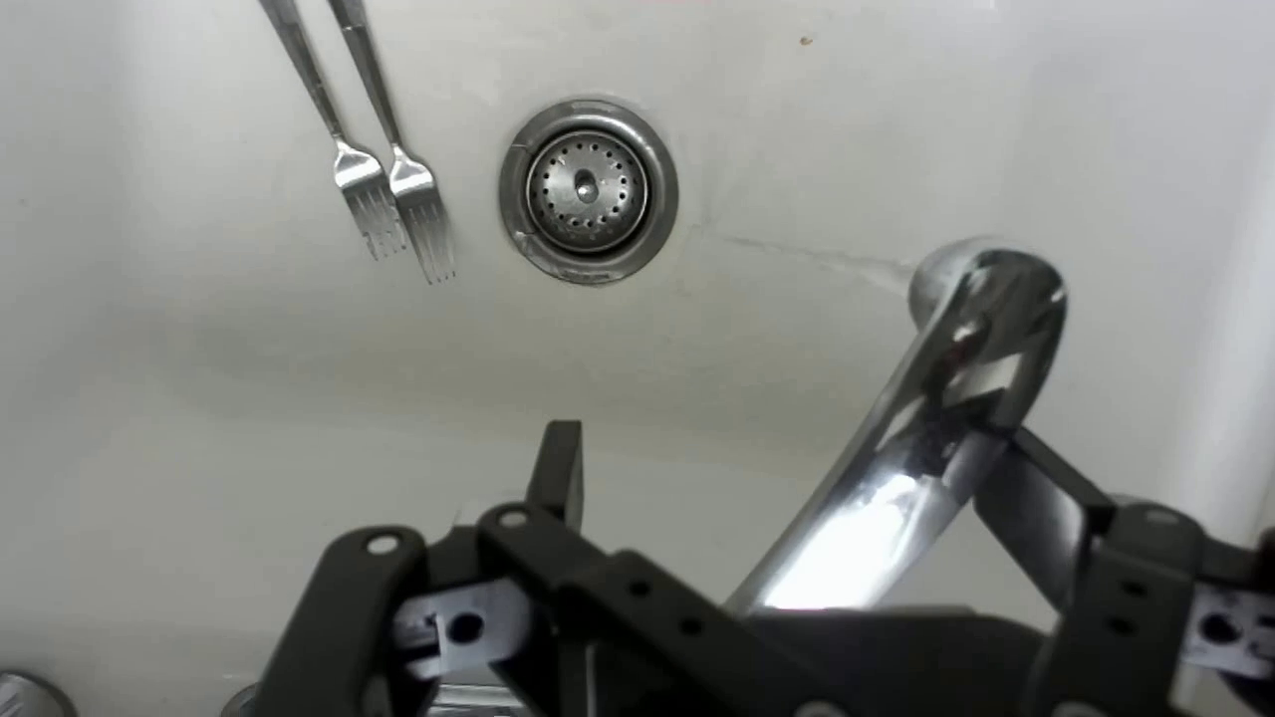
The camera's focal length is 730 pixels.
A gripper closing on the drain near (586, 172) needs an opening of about 0.11 m.
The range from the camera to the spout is 0.14 m.
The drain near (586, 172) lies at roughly 0.46 m from the camera.
